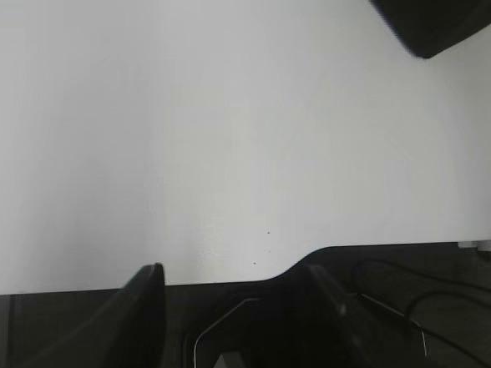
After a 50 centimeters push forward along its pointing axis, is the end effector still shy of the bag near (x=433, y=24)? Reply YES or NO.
NO

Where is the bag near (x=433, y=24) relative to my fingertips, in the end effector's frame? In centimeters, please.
right: 16 centimeters, up: 7 centimeters, forward: 26 centimeters

